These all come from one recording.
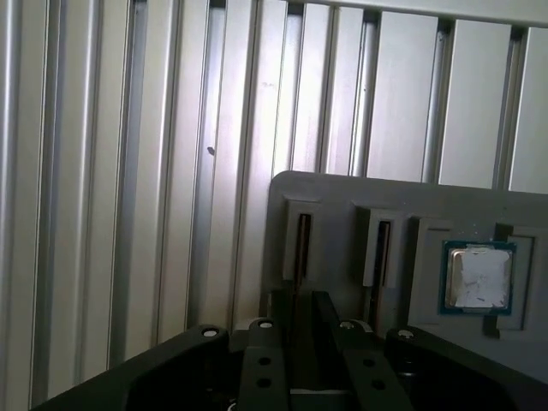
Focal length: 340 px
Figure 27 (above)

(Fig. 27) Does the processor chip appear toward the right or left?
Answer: right
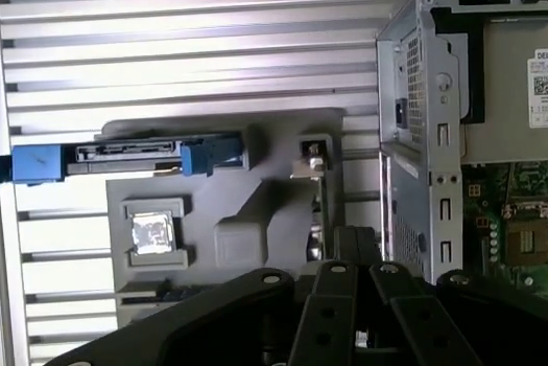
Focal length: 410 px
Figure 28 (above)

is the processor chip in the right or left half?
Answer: left
